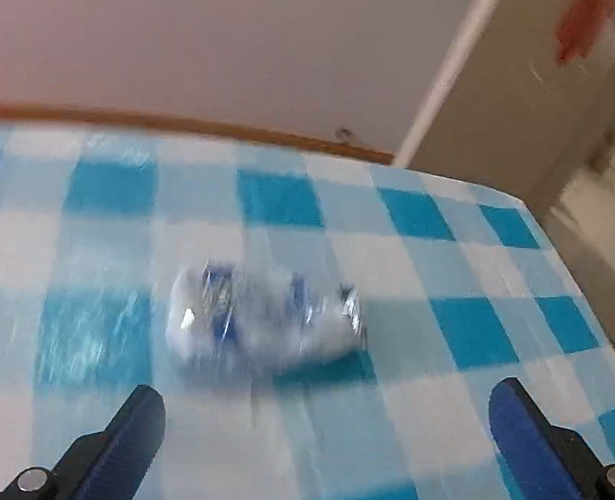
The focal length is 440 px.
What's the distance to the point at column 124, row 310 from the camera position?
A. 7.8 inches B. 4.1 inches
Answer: A
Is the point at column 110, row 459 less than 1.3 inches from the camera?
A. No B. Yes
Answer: A
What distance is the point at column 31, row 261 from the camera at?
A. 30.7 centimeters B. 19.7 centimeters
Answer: B
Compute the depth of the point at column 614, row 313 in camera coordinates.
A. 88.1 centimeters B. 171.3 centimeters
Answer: B
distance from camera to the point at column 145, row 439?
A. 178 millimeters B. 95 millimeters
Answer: B
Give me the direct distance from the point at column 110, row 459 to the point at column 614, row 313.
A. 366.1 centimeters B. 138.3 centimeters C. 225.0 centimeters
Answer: C
